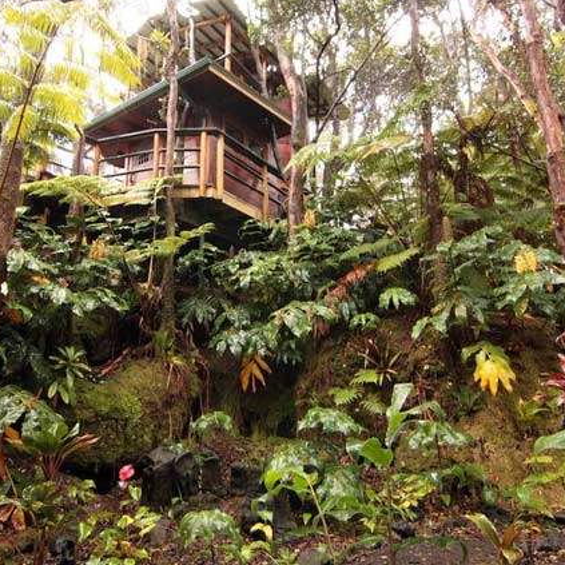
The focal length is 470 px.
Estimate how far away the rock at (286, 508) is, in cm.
358.6
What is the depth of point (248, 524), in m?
3.379
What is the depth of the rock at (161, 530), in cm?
336.1
